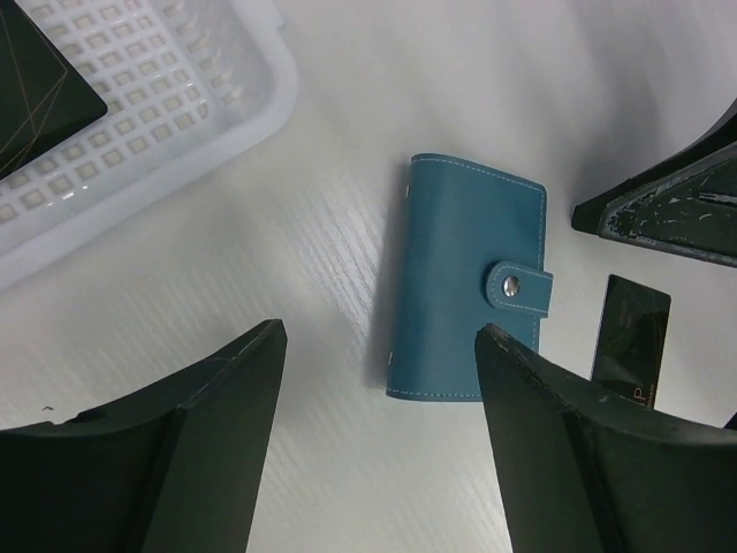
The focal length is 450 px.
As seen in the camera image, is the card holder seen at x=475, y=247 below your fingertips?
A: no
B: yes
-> A: no
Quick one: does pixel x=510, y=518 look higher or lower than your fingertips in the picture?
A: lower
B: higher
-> A: lower
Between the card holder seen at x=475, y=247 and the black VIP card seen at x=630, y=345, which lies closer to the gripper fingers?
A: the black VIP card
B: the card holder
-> B: the card holder
